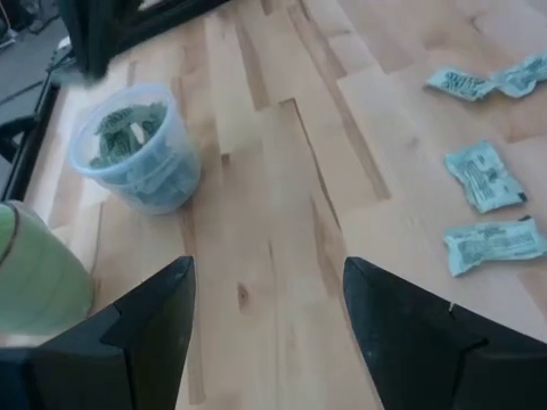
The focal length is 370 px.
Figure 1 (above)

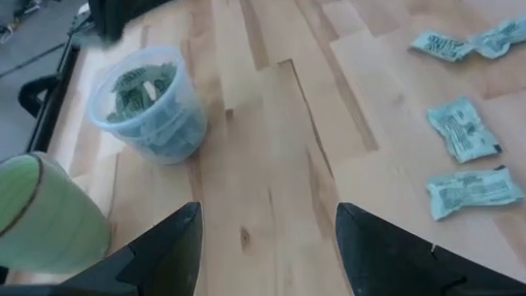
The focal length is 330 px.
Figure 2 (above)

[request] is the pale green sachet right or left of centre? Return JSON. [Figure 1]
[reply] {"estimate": "right"}
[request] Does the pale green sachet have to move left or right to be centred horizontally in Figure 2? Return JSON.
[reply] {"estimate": "left"}
